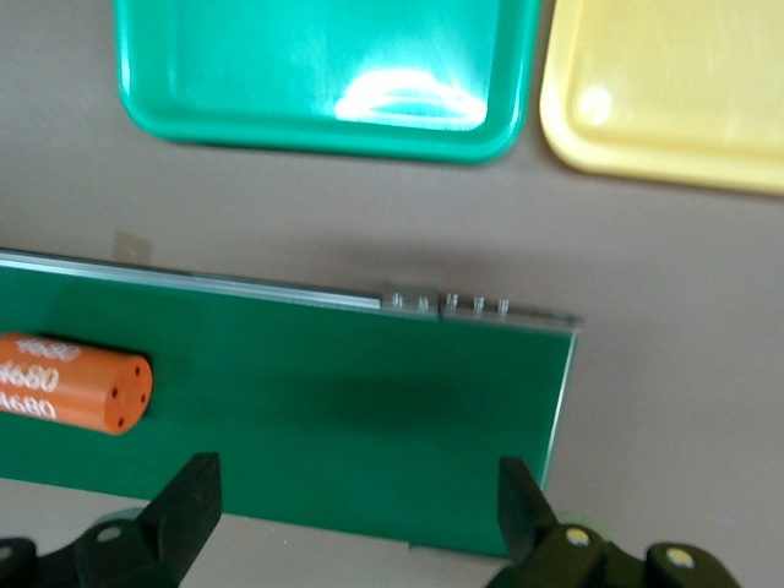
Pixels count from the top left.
Q: Determine the axial distance between the fingertips and the yellow tray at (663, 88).
[A] 76 mm
[B] 141 mm
[C] 22 mm
[D] 41 mm
A: [B] 141 mm
Q: Relative to the gripper's current aim, how far over and up or down is the yellow tray?
[A] 176 mm right, 171 mm up
[B] 176 mm left, 171 mm up
[C] 176 mm left, 171 mm down
[D] 176 mm right, 171 mm down
A: [A] 176 mm right, 171 mm up
